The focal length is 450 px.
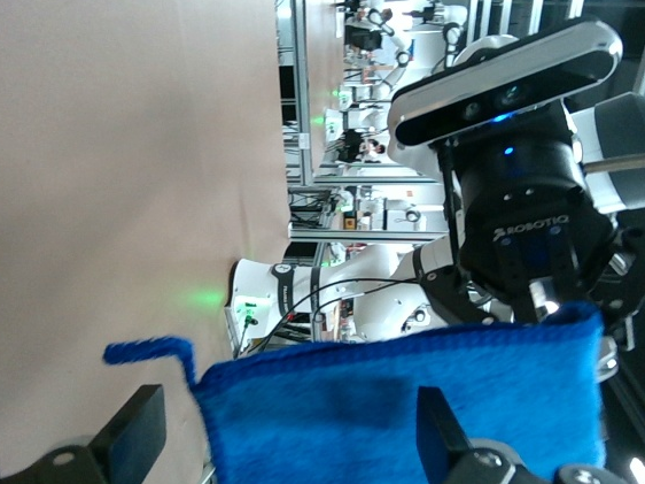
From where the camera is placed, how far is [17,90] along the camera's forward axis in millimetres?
411

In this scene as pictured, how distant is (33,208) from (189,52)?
1.564 feet

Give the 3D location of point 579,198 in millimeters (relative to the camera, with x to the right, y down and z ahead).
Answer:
(121, -21, 209)

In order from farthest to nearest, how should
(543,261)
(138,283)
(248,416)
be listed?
(138,283) > (543,261) > (248,416)

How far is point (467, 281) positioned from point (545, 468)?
0.313 ft

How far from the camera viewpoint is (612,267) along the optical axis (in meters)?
0.222

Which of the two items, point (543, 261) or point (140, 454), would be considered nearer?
point (140, 454)

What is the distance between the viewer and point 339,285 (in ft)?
3.384

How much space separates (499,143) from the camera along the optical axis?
0.220 m

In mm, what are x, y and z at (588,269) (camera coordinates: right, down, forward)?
(127, 13, 213)

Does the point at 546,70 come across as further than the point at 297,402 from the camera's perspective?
Yes

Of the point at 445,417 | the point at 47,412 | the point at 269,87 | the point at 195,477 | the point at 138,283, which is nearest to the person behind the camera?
the point at 445,417

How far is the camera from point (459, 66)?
0.679 ft

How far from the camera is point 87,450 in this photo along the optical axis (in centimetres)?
11.3

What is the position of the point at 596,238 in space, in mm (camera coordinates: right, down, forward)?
(130, -2, 211)

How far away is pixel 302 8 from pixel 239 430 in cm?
230.4

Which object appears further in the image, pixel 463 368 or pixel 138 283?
pixel 138 283

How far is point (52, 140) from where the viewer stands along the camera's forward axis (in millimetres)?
458

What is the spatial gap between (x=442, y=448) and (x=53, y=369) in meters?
0.475

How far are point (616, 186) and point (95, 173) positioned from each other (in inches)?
20.67

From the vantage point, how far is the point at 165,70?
705 millimetres

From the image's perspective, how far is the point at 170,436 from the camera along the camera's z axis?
73.4 cm

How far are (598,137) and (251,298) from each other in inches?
32.55
